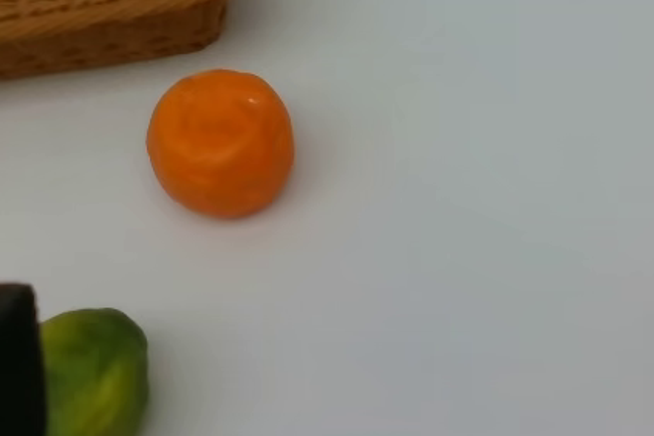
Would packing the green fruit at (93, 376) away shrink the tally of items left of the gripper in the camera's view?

yes

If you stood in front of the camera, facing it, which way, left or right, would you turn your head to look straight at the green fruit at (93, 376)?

right

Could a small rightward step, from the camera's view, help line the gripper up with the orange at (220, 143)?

no

